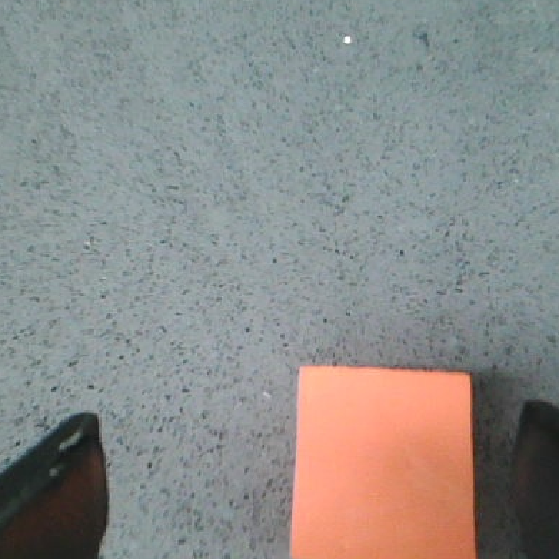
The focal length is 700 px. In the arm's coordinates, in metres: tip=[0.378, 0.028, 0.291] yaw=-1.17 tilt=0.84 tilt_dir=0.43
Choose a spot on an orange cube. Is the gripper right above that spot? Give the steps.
Orange cube: pixel (383, 488)
Spot straight below the gripper: (339, 543)
Offset right in the picture ≈ 0.015 m
Offset up in the picture ≈ 0.017 m
Picture right, in the arm's axes = (cos(yaw), sin(yaw)) = (cos(-1.17), sin(-1.17)) = (0.390, -0.921)
Picture up, in the arm's axes = (-sin(yaw), cos(yaw)) = (0.921, 0.390)
Move = offset right · picture right + offset up · picture up = 0.015 · (0.390, -0.921) + 0.017 · (0.921, 0.390) = (0.022, -0.007) m
Target = tip + move = (0.378, 0.028) + (0.022, -0.007) = (0.400, 0.021) m
Distance to move = √(0.022² + (-0.007)²) = 0.023 m
Lined up (within 0.02 m)? 0.023 ≥ 0.02, so no
